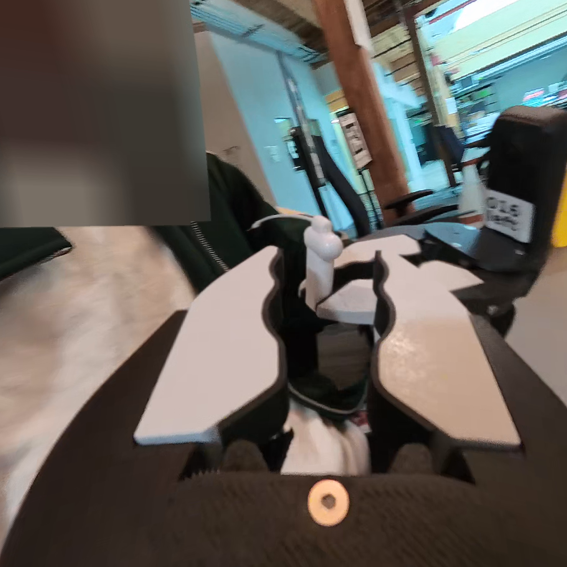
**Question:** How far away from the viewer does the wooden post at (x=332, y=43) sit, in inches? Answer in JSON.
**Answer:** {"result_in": 66.8}

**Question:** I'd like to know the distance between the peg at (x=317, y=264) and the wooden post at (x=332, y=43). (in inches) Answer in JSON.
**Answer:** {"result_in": 78.9}

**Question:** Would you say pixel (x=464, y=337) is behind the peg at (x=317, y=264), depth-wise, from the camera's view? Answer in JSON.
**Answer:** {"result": false}

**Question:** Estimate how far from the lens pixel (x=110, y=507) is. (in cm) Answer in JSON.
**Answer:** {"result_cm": 5.9}

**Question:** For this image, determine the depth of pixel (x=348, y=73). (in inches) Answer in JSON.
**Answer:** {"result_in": 67.5}

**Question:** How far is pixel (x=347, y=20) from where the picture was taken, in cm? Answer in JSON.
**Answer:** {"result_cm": 161.0}

